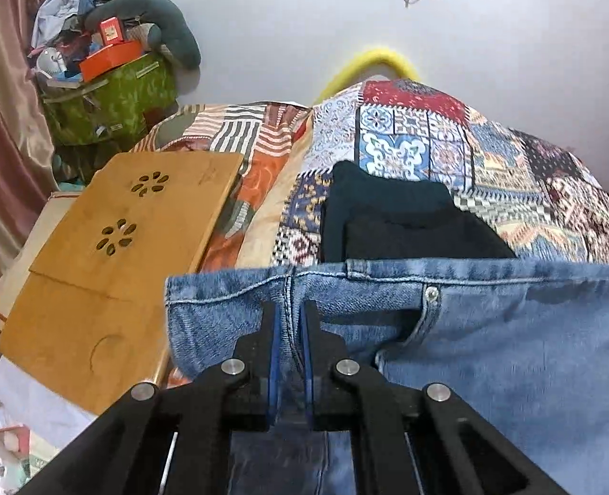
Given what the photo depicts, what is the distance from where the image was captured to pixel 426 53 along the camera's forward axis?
3.308ft

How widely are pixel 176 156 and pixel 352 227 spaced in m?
0.42

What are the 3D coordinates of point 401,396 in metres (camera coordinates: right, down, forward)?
(0.027, 0.041, 0.070)

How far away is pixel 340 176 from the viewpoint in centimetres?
40.4

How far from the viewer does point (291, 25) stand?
1000 mm

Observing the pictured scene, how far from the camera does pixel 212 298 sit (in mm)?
132

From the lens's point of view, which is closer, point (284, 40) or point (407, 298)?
point (407, 298)

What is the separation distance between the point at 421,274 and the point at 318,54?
4.256 ft

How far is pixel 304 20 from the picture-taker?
97.5cm

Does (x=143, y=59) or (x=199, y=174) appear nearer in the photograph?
(x=199, y=174)

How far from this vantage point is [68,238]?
39.3cm

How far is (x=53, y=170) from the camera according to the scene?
91.5cm

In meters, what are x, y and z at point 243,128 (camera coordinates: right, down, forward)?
(-0.157, -0.307, 0.701)

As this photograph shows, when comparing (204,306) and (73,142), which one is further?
(73,142)

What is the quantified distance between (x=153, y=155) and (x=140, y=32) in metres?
0.84

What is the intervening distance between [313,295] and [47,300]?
1.446ft

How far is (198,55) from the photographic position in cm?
109.7

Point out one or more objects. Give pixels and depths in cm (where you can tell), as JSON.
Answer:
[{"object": "wooden lap tray", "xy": [117, 254], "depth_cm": 38.1}, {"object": "patchwork cover", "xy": [432, 139], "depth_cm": 46.8}, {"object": "yellow hoop", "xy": [366, 65]}, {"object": "metal button", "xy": [431, 294], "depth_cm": 12.8}]
